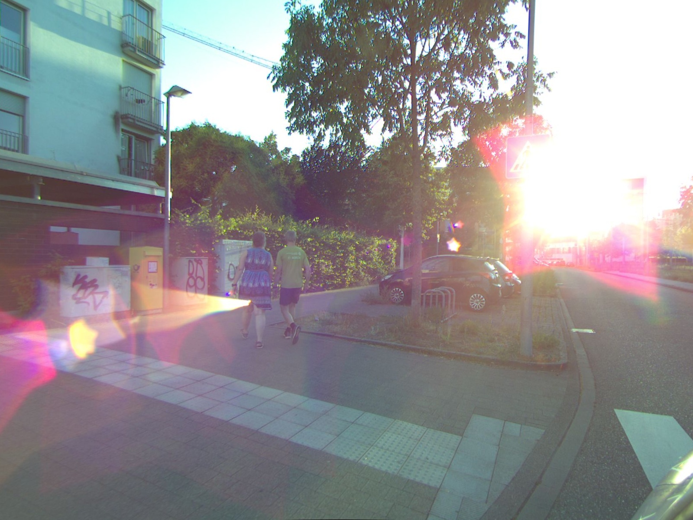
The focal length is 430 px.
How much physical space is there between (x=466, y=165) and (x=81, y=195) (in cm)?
1537

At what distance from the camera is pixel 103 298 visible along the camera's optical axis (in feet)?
25.0

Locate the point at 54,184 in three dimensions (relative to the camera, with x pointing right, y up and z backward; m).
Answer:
(-5.45, 1.36, -7.95)

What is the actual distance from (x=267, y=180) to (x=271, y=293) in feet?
40.2

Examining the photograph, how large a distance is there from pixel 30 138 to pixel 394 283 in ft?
41.5

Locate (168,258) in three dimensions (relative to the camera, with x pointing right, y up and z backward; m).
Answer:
(-3.80, 0.04, -9.13)

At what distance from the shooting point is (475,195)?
61.1 feet

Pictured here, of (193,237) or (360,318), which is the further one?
(193,237)

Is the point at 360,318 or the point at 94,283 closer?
the point at 94,283

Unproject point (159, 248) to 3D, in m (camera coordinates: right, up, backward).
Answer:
(-4.00, 0.25, -9.11)

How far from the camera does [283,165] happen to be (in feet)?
59.3

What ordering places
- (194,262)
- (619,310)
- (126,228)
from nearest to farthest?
(126,228) < (194,262) < (619,310)

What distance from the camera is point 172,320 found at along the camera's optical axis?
791 cm

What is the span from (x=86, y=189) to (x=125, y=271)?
6.45 feet

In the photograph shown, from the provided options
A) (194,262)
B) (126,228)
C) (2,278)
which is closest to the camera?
(2,278)

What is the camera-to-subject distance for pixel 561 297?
16614mm

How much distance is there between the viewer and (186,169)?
49.6 ft

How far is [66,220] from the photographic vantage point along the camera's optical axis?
7.43m

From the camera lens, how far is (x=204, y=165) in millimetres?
15233

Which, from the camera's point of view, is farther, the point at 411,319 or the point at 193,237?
the point at 193,237

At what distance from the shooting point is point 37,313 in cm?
700

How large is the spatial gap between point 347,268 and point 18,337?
11.7m

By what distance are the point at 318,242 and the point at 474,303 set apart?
18.6 feet
